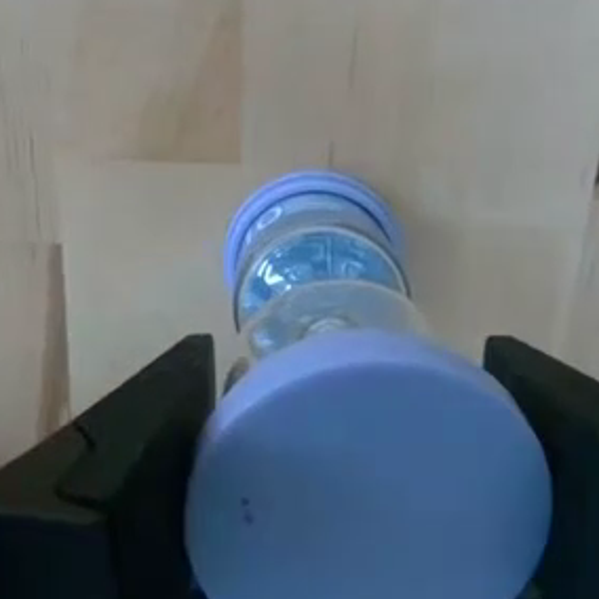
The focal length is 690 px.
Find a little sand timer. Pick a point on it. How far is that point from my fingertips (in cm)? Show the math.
Where the fingertips would meet: pixel (342, 374), depth ≈ 11.0 cm
Little sand timer: pixel (370, 481), depth ≈ 7.6 cm
Forward = object depth - fingertip depth = 7.6 - 11.0 = -3.4 cm
Right of the fingertips ≈ 0.0 cm
Down from the fingertips ≈ 0.6 cm
Straight-line distance = √(forward² + right² + down²) = √((-3.4)² + 0.0² + 0.6²) = 3.5 cm
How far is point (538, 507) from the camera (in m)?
0.077
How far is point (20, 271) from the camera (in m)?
0.174
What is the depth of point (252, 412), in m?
0.074
